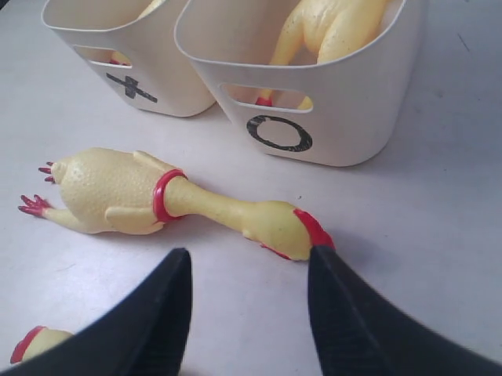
(1) Along the line the hand is pointing, how far ahead of the fingertips does the chicken seen at [131, 193] lie?
A: 23.0 centimeters B: 11.9 centimeters
Solution: A: 23.0 centimeters
(2) In which lateral direction, left or right, does the chicken seen at [131, 193] sit relative to the gripper?
A: left B: right
Solution: A: left
